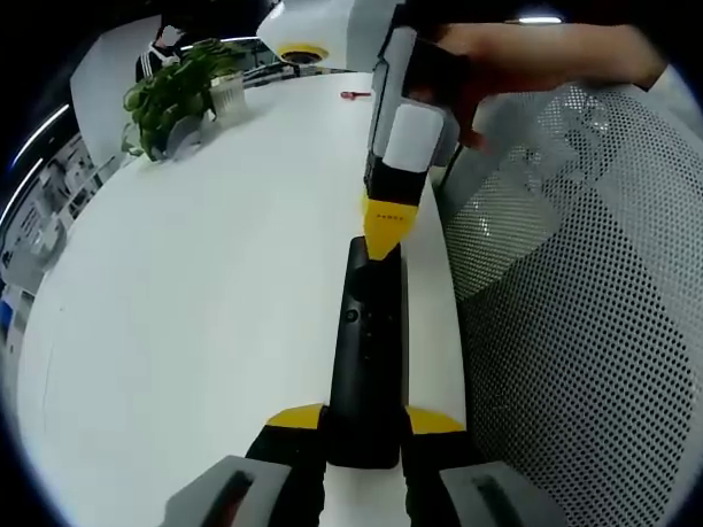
The image puts the spot at <256, 335> at a depth of 152 millimeters.
Along the camera's viewing axis, the white desk located at <192, 289> is 181 millimeters out.
The range from the camera to the spot at <245, 342> is 150 millimeters.
The range from the camera to the spot at <272, 183> is 272 millimeters.
The estimated depth of the spot at <402, 76> from the camera is 77 millimeters.
Measured in 3D, the distance from the spot at <252, 303> to the white desk located at <192, 289> is 68 millimeters.
Looking through the camera, the spot at <256, 355> is about 143 millimeters away.
The image puts the spot at <262, 473> at a depth of 49 millimeters.
